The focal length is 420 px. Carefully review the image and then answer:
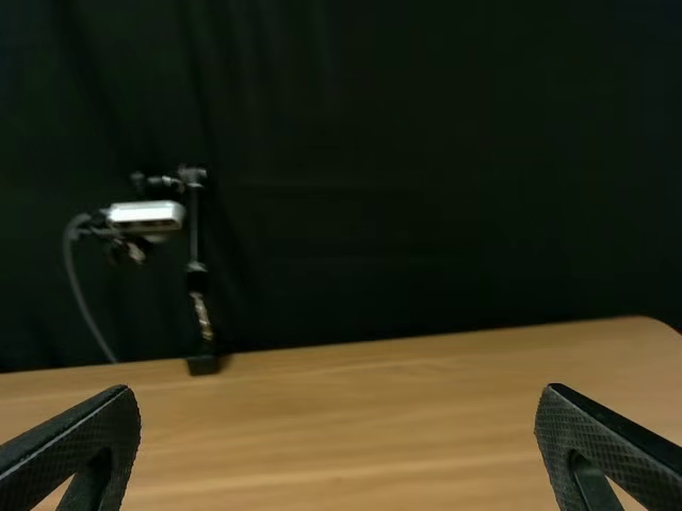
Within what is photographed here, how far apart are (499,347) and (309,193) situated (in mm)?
381

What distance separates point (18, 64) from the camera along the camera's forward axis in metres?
0.621

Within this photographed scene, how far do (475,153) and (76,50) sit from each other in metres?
0.628

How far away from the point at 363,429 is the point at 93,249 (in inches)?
21.28

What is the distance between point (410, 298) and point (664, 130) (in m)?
0.474

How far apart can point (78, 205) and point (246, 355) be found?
393mm

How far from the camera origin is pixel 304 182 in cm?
68.1

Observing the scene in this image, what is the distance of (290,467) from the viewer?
1.495 feet

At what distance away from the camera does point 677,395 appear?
0.495 meters

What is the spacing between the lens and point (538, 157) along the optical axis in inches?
25.61

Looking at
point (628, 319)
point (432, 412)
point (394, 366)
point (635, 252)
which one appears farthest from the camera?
point (635, 252)

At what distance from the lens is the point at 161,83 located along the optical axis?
2.061 feet

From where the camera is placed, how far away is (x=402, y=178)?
671 millimetres

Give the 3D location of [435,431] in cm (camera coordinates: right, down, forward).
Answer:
(11.9, 20.5, 48.3)

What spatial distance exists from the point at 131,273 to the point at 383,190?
45.8 cm

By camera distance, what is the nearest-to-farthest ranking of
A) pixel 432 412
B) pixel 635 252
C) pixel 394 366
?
pixel 432 412
pixel 394 366
pixel 635 252

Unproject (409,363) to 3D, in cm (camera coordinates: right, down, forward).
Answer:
(10.9, 15.4, 59.9)

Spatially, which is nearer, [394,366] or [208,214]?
[394,366]

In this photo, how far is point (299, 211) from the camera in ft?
2.298

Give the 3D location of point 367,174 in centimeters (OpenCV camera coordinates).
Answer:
(5.3, -13.5, 67.1)

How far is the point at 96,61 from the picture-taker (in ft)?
2.024

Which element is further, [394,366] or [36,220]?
[36,220]
